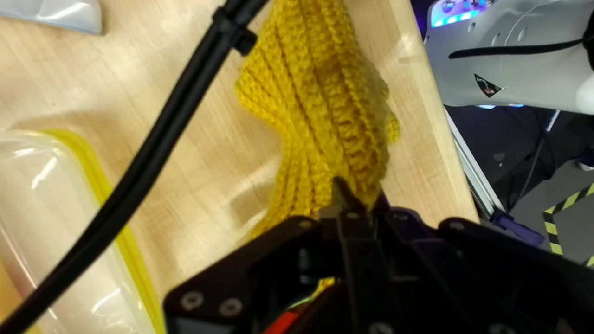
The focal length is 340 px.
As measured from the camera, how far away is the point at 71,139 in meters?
0.249

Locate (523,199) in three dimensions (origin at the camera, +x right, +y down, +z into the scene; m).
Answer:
(0.418, 0.059, 0.633)

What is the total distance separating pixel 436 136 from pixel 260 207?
0.632ft

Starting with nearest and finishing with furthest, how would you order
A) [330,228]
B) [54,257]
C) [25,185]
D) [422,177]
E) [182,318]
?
[182,318]
[330,228]
[25,185]
[54,257]
[422,177]

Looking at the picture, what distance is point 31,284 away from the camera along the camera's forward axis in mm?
301

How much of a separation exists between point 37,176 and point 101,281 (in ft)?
0.363

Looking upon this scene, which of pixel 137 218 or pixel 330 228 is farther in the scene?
pixel 137 218

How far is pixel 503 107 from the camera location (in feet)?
1.845

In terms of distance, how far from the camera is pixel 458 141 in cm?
55.4

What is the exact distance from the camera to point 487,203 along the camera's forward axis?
0.592 m

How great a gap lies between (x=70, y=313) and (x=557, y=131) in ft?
2.462

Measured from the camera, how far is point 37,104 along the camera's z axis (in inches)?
10.58

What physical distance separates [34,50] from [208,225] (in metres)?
0.195

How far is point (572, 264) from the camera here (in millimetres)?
101

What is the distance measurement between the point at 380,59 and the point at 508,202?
0.467 metres

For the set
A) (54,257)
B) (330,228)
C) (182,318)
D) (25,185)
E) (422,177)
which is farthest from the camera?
(422,177)

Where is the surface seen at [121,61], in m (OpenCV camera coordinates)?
(-0.141, -0.085, 0.272)

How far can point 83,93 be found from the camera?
27.3 cm

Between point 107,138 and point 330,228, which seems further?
point 107,138

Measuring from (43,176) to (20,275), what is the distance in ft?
0.306

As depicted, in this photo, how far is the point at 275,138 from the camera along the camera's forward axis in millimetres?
311

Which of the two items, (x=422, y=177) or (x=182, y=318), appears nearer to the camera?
(x=182, y=318)

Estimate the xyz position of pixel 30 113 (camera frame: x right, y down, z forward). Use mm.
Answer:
(-211, -43, 270)
